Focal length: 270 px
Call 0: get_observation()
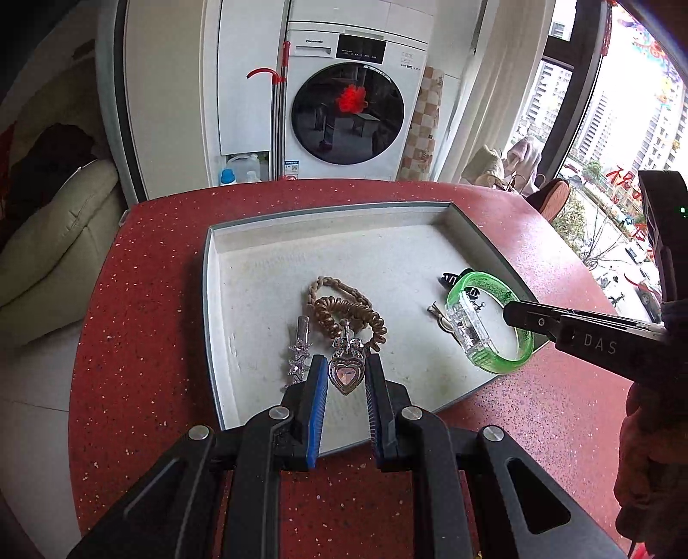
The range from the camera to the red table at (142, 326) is 19 centimeters.
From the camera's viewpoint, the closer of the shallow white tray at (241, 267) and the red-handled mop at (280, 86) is the shallow white tray.
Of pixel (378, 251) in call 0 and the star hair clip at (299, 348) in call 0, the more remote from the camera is pixel (378, 251) in call 0.
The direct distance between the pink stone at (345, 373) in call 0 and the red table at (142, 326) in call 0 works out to 20 centimeters.
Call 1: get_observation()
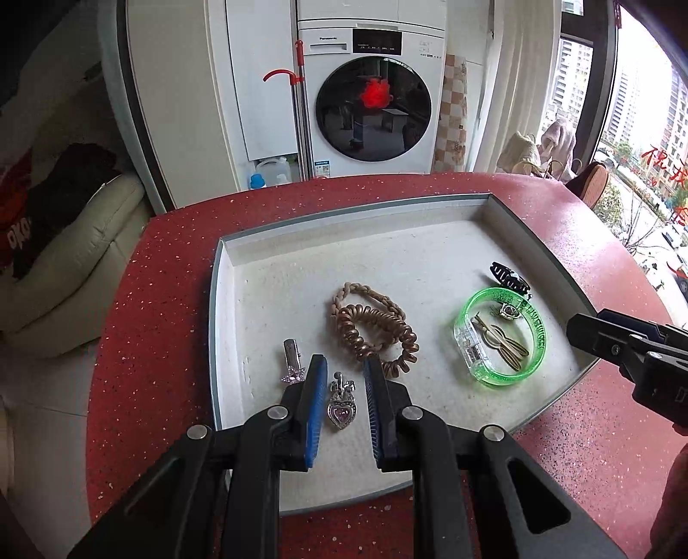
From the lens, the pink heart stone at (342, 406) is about 15 centimeters away.
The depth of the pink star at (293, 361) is 17 centimeters.
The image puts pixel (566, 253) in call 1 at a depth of 25 centimeters.
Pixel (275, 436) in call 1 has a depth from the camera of 7 centimeters.
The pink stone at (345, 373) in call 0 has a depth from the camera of 12 centimeters.
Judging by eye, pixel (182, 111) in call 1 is 53 centimeters from the camera.
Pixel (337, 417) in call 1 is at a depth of 15 centimeters.
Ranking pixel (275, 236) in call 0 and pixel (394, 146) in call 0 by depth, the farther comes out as pixel (394, 146) in call 0.
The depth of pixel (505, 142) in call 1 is 86 centimeters.
